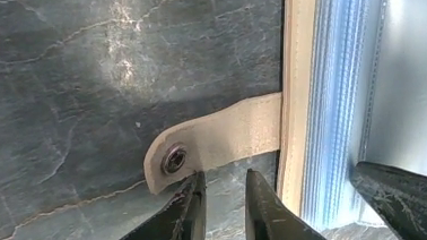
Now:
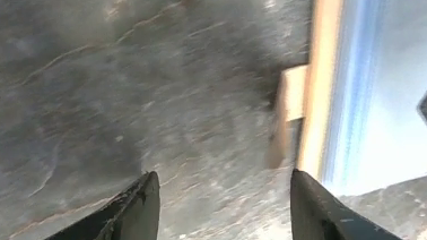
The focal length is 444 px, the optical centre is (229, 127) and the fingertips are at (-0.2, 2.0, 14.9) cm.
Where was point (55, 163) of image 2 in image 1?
[69, 148]
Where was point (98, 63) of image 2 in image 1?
[121, 40]
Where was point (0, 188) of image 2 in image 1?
[8, 173]
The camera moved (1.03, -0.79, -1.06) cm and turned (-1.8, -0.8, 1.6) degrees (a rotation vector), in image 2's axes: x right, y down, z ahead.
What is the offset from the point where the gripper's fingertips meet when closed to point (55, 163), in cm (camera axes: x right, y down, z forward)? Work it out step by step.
Match in image 1: (69, 148)
Lens distortion: small
With the camera's turn undone = (69, 148) rotated by (1.8, 0.8, -1.6) degrees = (77, 138)
Shift in y = 138 - 163 = -25 px
Pixels from centre = 138 - 127 = 11 px
Depth = (focal length · move down - pixels from centre · move ahead) / shift = (444 · (-0.79) - 11 · (-1.06)) / (-25) = (-350.76 - (-11.66)) / (-25) = -339.1 / (-25) = 13.6 cm
Right of the camera = (x - centre x) · depth / focal length = (55 - 229) · 13.6 / 444 = -5.3 cm
Down from the camera = (y - centre y) · depth / focal length = (163 - 127) · 13.6 / 444 = 1.1 cm
Offset = (right, down, depth) - fingertips = (-5.3, 1.1, 13.6) - (-0.2, 2.0, 14.9) = (-5.1, -0.9, -1.3) cm
If I closed now, would that point be between the fingertips? no
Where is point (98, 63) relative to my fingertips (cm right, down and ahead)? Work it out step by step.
Match in image 1: (121, 40)
Lens distortion: small
With the camera's turn undone = (121, 40) rotated by (1.8, 0.8, -1.6) degrees = (124, 29)
Shift in y = 29 - 63 = -34 px
Pixels from centre = 29 - 127 = -98 px
Depth = (focal length · move down - pixels from centre · move ahead) / shift = (444 · (-0.79) - (-98) · (-1.06)) / (-34) = (-350.76 - 103.88) / (-34) = -454.64 / (-34) = 13.4 cm
Right of the camera = (x - centre x) · depth / focal length = (98 - 229) · 13.4 / 444 = -4.0 cm
Down from the camera = (y - centre y) · depth / focal length = (63 - 127) · 13.4 / 444 = -1.9 cm
Offset = (right, down, depth) - fingertips = (-4.0, -1.9, 13.4) - (-0.2, 2.0, 14.9) = (-3.8, -3.9, -1.5) cm
If I closed now, would that point be between the fingertips? no
